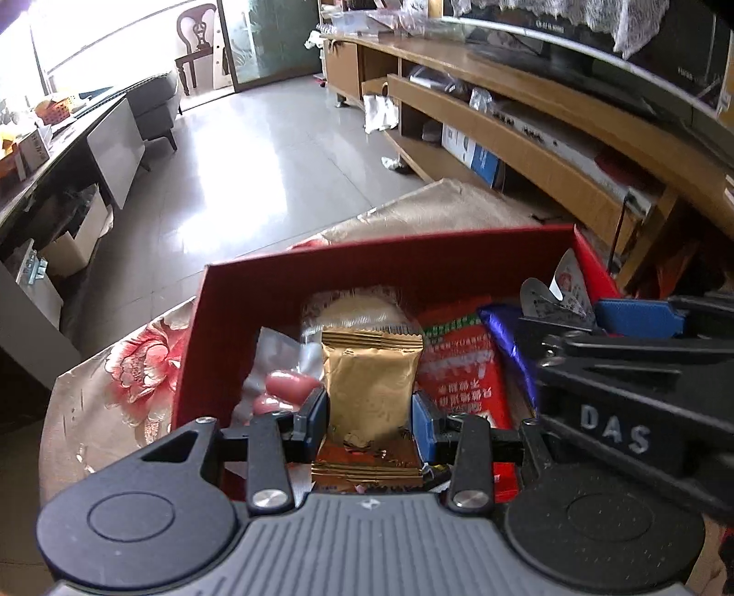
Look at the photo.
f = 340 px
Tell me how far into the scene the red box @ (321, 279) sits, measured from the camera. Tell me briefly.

22.8 cm or so.

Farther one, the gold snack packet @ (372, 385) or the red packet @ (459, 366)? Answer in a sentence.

The red packet sits farther back.

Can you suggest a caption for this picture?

A gripper reaches for a shiny packet in a box of snacks.

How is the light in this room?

Bright daylight comes in from the far end and reflects off the shiny floor.

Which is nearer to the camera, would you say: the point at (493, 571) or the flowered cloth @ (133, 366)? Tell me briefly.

Should be the point at (493, 571).

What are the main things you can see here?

There is a black gripper, a red box of wrapped packets, a floral cloth, a wooden TV stand and a chair in the background.

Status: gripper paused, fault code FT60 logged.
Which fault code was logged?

The logged fault code is FT60.

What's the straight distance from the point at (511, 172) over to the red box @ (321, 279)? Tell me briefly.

54.5 cm

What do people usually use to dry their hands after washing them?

A towel

